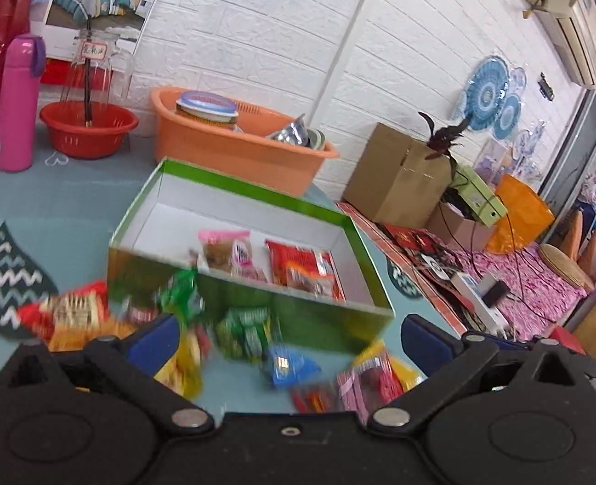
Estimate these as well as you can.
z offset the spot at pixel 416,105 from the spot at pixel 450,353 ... 0.823m
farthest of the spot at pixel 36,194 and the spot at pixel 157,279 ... The spot at pixel 36,194
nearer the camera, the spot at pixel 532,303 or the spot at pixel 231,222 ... The spot at pixel 231,222
